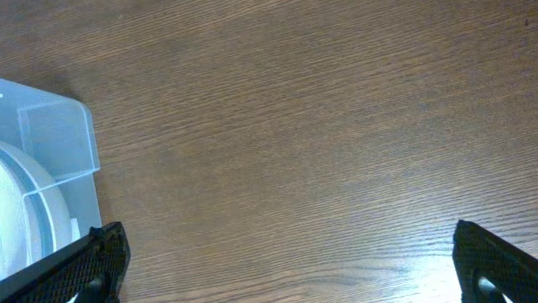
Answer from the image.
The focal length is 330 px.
the container at <14, 107> left-right relation to gripper:
left
fingertips to the container at <14, 107> along approach axis:
229mm
